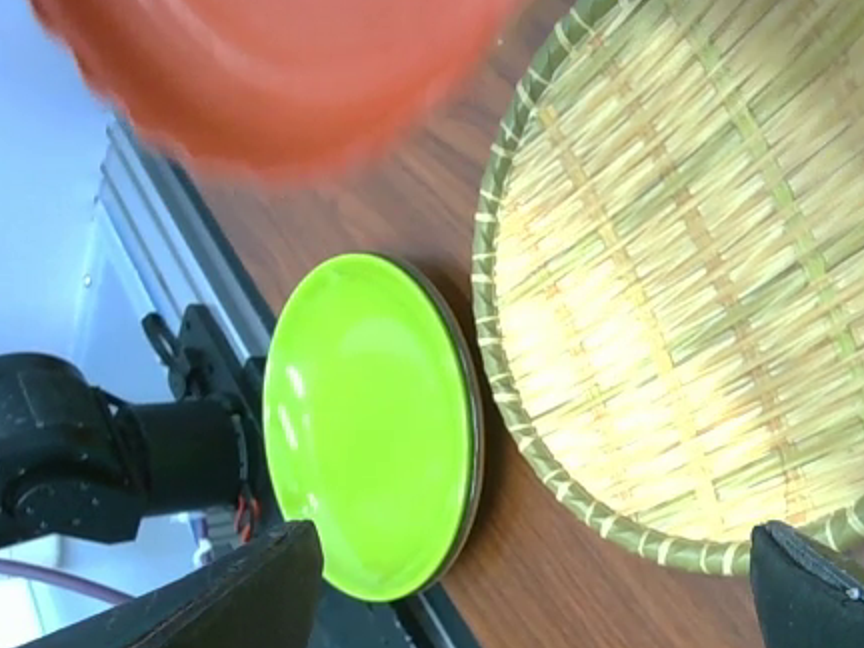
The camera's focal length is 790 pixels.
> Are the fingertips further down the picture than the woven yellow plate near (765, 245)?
yes
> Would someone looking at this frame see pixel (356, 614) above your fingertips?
no
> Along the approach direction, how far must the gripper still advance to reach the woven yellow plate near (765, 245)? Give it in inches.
3.8
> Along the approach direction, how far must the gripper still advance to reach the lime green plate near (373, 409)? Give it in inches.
6.2
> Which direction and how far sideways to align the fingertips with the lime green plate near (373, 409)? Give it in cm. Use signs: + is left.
+7.4
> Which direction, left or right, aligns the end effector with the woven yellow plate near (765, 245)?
right
